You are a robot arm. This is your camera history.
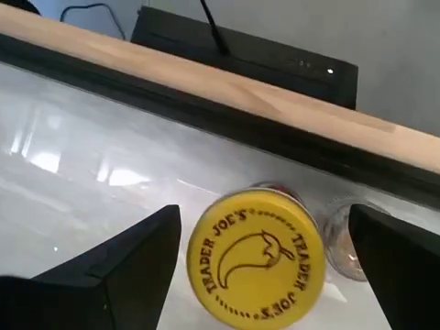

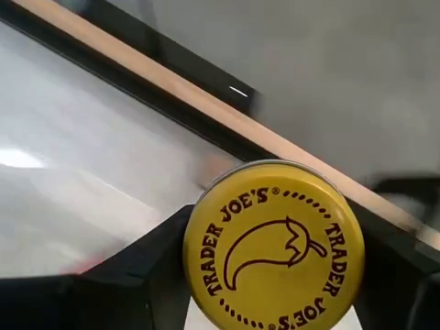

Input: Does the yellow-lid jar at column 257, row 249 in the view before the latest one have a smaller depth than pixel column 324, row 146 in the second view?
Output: yep
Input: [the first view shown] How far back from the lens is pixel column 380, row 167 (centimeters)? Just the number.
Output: 18.4
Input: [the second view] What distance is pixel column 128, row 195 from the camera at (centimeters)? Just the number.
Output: 31.2
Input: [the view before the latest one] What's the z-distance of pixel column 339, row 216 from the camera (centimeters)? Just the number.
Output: 17.8
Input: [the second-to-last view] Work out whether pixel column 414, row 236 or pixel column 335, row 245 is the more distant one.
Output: pixel column 335, row 245
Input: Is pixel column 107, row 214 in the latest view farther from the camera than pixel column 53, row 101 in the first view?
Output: yep
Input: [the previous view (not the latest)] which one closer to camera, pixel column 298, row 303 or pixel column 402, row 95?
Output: pixel column 298, row 303
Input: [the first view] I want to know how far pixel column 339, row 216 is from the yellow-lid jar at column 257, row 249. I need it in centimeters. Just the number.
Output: 9.6
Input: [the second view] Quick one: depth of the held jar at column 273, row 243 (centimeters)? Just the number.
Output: 7.8
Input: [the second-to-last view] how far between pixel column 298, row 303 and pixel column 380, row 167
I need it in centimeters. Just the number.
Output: 12.1
